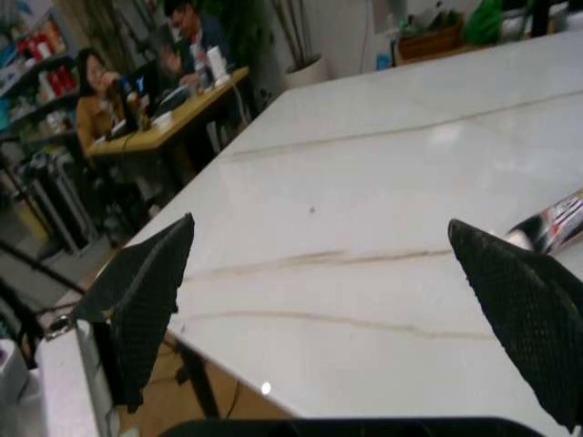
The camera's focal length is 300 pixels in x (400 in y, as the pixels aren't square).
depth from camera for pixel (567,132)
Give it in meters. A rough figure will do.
0.41 m.
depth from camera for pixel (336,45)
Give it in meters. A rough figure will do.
2.60 m.
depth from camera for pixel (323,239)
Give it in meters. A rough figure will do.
0.45 m.
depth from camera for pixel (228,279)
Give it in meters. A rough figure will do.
0.47 m.
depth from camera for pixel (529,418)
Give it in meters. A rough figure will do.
0.22 m.
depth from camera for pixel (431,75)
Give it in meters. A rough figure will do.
0.72 m.
